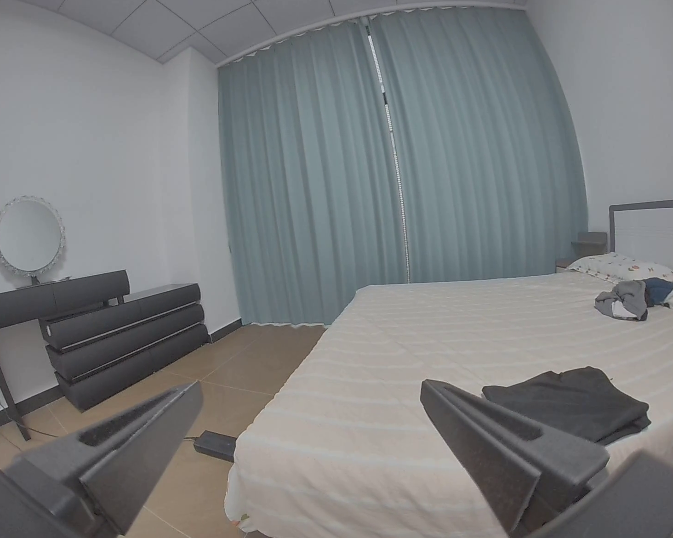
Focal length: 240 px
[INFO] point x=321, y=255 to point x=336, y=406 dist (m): 1.60
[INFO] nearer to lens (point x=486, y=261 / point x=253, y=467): point x=253, y=467
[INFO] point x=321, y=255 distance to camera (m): 2.00
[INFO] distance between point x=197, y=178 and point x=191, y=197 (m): 0.21
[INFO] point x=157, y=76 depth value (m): 1.51
